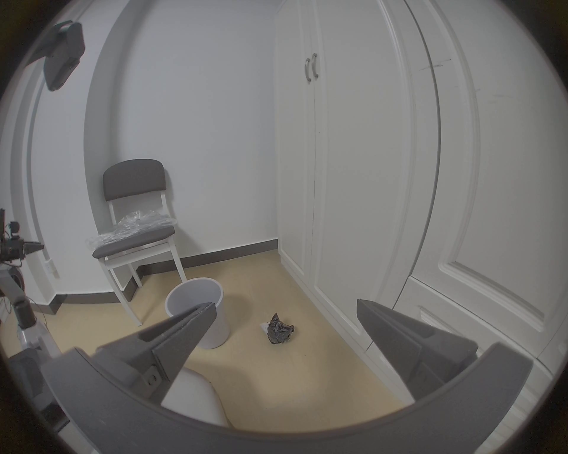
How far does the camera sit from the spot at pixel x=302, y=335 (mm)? Estimated at 584 millimetres.
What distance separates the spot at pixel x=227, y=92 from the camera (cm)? Estimated at 76.0 centimetres.
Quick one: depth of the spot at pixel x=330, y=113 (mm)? It's 403 millimetres away.
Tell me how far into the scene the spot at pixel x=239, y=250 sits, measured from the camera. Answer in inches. Estimated at 46.3 inches.
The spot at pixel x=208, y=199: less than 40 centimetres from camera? No.
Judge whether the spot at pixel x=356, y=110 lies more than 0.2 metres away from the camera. Yes.
